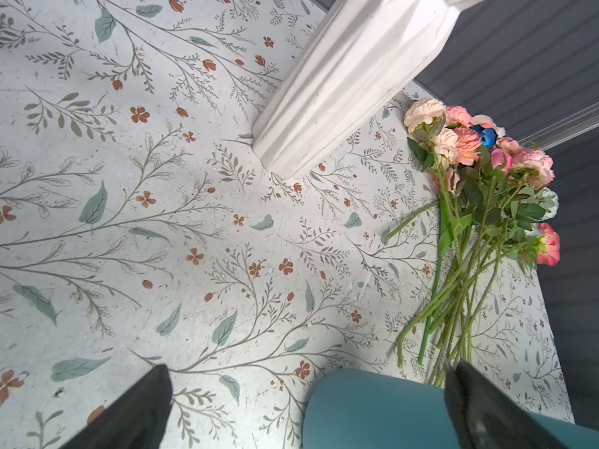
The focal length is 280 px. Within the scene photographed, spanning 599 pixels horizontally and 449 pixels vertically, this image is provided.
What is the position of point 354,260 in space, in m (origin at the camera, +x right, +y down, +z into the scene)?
(0.071, 0.042, 0.358)

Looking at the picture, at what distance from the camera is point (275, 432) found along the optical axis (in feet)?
0.833

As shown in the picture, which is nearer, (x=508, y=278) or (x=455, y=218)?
(x=455, y=218)

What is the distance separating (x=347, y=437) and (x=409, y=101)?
0.544 meters

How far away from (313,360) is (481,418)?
0.232 metres

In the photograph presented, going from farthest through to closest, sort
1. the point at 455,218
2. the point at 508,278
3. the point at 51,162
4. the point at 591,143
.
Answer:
the point at 591,143, the point at 508,278, the point at 455,218, the point at 51,162

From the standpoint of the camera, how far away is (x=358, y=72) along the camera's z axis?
20.3 cm

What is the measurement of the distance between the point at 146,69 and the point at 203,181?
0.121 m

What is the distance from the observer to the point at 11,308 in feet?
0.632

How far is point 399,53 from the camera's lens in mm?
185

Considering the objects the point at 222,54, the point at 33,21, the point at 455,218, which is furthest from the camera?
the point at 455,218

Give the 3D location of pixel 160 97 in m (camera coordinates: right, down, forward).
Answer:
(-0.138, -0.119, 0.286)

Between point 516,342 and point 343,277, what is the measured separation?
407 mm

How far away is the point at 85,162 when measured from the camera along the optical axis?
237 millimetres

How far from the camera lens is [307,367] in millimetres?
285

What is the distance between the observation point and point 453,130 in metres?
0.492

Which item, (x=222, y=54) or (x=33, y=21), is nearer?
(x=33, y=21)

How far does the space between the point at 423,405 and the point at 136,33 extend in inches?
15.79

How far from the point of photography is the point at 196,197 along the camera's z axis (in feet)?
0.905

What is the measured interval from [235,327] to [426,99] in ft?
1.516

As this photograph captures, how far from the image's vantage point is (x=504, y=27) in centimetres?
52.0

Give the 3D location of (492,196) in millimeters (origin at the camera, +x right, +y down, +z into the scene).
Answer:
(354, -48, 503)
